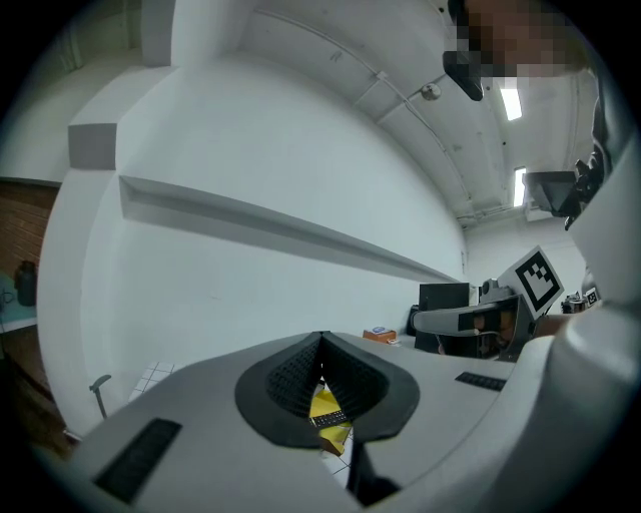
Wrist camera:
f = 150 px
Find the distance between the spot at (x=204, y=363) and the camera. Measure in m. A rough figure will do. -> 0.05 meters
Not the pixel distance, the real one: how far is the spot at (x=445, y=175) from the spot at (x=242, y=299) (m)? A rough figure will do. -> 3.24 meters
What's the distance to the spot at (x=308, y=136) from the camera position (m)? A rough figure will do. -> 0.83 meters
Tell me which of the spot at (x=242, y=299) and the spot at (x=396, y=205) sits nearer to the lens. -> the spot at (x=242, y=299)
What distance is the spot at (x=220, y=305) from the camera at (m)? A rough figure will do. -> 0.63 meters
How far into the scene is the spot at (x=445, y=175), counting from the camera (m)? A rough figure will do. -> 1.97 meters
